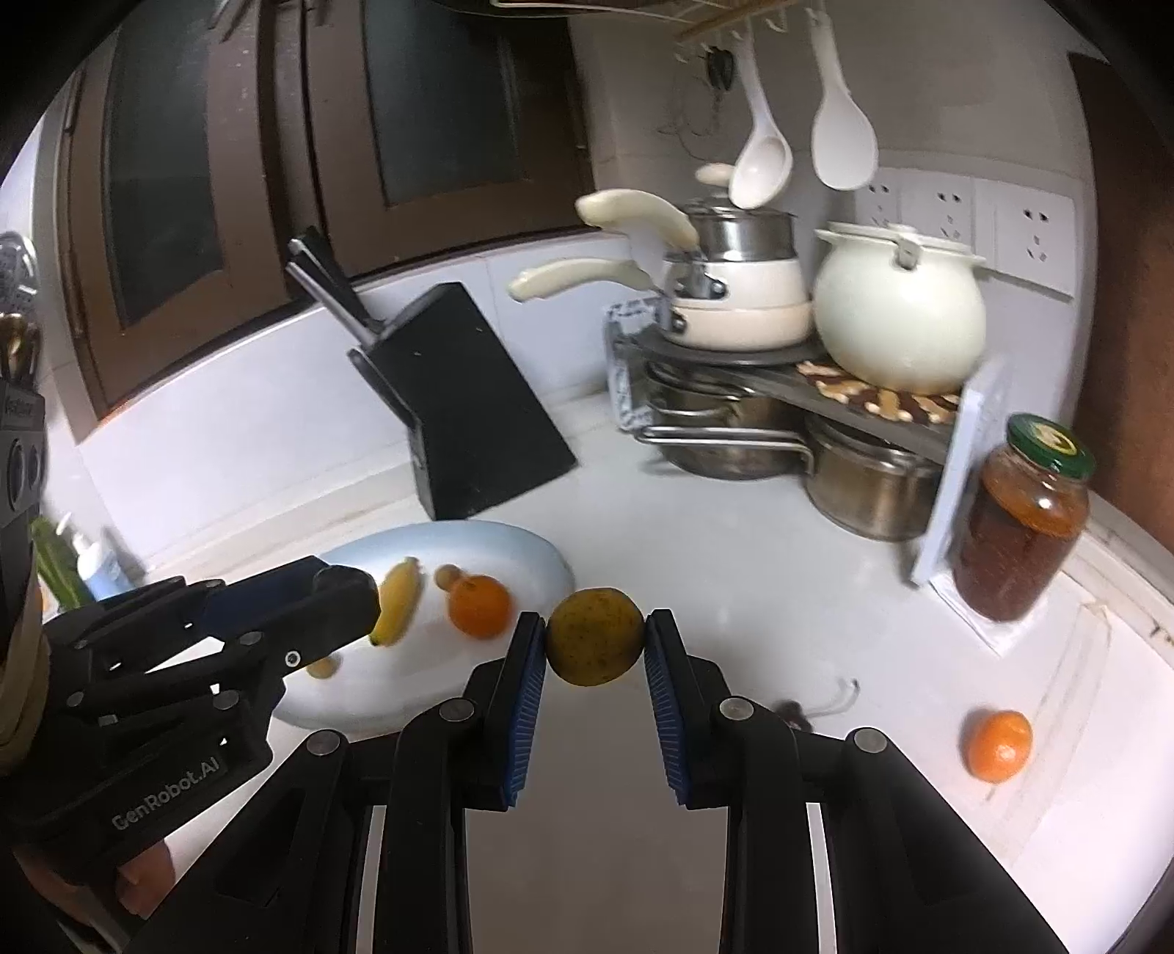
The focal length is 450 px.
Query: If this scene were split into depth-ordered layers for compositing, would the layer for the black knife block near (x=483, y=439) sit above the layer for the yellow speckled round fruit near (x=596, y=627)?
a. yes b. no
Result: b. no
Query: Suppose a lens blur is added that grows stronger with distance from the camera. Which of the yellow speckled round fruit near (x=596, y=627) or the orange near (x=478, y=604) would be less blurred?
a. the orange b. the yellow speckled round fruit
Result: b. the yellow speckled round fruit
